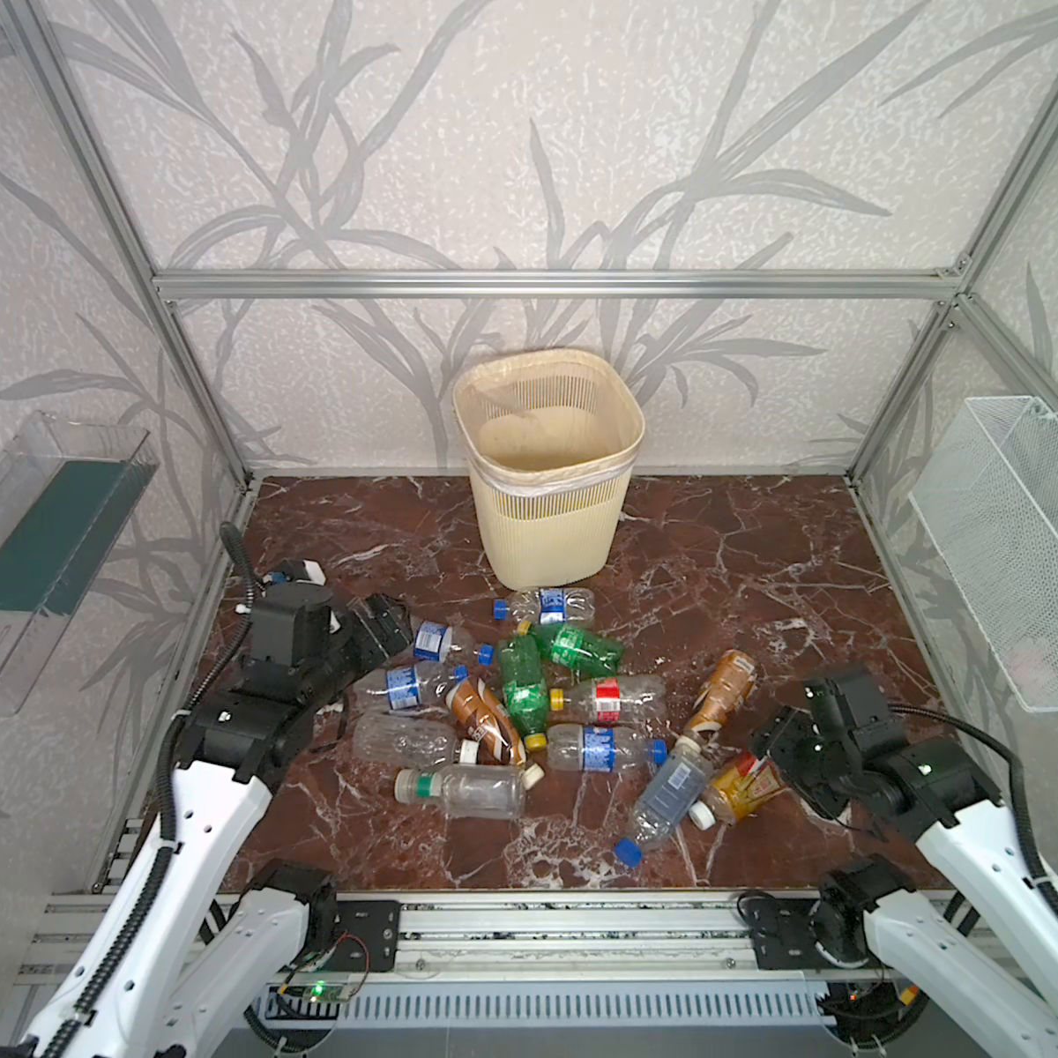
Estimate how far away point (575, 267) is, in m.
0.980
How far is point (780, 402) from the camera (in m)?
1.176
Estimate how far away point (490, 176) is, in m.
0.878
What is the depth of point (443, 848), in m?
0.817
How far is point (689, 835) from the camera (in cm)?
82.5
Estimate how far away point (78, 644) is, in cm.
84.2
